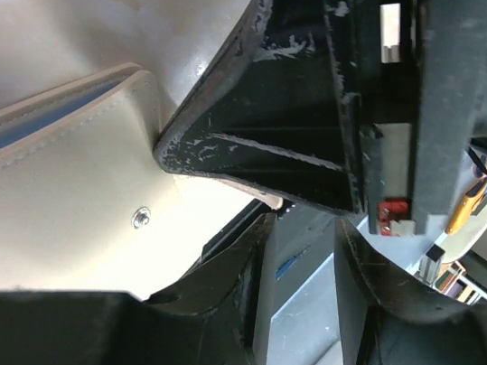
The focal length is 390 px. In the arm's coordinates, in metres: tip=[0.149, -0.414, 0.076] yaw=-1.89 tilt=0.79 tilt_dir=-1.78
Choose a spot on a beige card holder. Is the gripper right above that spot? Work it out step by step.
Beige card holder: pixel (26, 221)
Going straight down, the gripper lands at: (207, 149)
Offset right in the image ≈ -0.073 m
Offset up in the image ≈ 0.025 m (measured parallel to the ground, though from here the point appears below the landing spot)
Image right, in the arm's axes = (cos(yaw), sin(yaw)) = (cos(-1.89), sin(-1.89)) = (-0.314, -0.949)
Image up, in the arm's axes = (-sin(yaw), cos(yaw)) = (0.949, -0.314)
Move = offset right × image right + offset up × image up = -0.073 × (-0.314, -0.949) + 0.025 × (0.949, -0.314) = (0.047, 0.061) m
New position = tip + move = (0.149, -0.414) + (0.047, 0.061) = (0.196, -0.353) m
Length of the move = √(0.047² + 0.061²) = 0.077 m
Lined up (within 0.02 m)? 0.077 ≥ 0.02, so no
